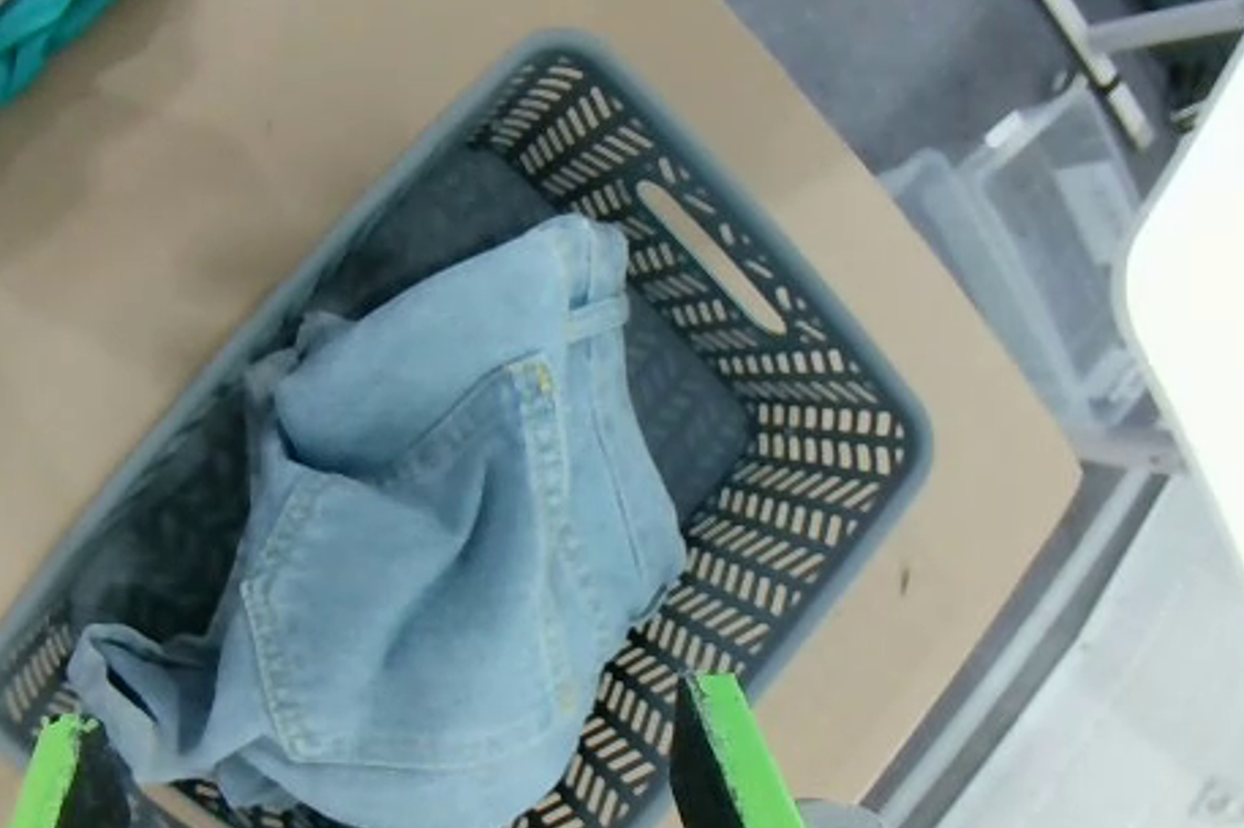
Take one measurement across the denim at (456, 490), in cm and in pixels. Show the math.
Actual size ≈ 26.1 cm
Opposite edges: (258, 805), (618, 234)
Size in pixels = sqrt((618 - 258)^2 + (805 - 234)^2) = 675 px
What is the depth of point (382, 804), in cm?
31.7
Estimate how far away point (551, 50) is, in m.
0.30
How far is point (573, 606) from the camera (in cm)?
32.8
